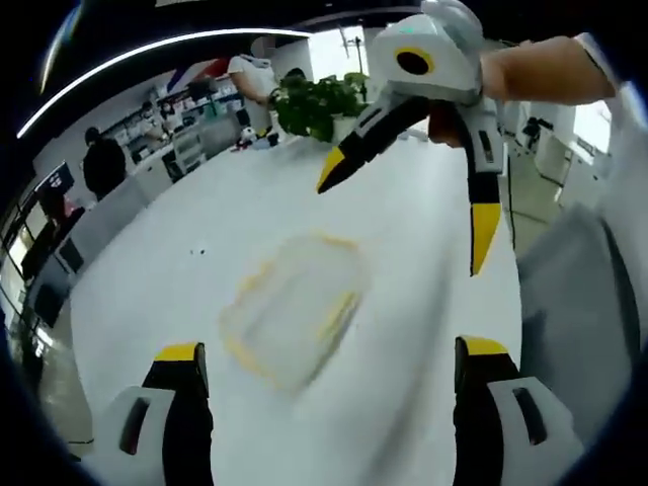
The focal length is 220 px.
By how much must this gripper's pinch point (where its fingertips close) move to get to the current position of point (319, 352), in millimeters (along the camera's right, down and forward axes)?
(-9, 83, 114)

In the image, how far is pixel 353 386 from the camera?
20.3 cm

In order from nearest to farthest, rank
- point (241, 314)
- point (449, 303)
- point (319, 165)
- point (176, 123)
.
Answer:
point (449, 303)
point (241, 314)
point (319, 165)
point (176, 123)

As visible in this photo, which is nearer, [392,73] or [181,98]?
[392,73]

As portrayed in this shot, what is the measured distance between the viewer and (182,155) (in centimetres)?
206.3

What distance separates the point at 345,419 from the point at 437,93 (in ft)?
1.041

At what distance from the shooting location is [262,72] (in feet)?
3.691

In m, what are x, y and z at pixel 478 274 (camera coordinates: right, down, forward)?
(0.240, 0.051, 0.282)

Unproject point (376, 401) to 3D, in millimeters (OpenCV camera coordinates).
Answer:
(52, 174, 186)

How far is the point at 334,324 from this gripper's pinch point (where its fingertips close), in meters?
0.150

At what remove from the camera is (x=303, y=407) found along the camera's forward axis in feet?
0.619

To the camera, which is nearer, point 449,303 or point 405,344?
point 405,344

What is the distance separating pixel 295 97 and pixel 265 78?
1.015 meters

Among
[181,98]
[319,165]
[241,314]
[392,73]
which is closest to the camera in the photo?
[392,73]

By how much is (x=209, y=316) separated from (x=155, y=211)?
2.041 ft

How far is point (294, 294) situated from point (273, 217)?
8.19 inches

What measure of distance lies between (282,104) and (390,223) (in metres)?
0.522

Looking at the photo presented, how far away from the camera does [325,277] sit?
321 mm

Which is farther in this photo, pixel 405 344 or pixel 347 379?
pixel 405 344

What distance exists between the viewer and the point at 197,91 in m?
2.467

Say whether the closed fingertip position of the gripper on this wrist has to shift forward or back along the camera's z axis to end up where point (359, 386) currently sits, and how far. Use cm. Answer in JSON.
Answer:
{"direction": "forward", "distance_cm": 7.8}

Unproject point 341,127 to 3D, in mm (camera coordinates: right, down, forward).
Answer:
(41, -378, 626)

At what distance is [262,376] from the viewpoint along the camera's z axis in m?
0.219

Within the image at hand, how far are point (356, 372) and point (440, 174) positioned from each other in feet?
1.755

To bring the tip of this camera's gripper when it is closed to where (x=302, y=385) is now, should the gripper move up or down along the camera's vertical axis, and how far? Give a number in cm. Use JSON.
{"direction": "down", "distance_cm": 11.4}

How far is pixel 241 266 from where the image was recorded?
1.170 ft

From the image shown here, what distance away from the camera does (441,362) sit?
0.204m
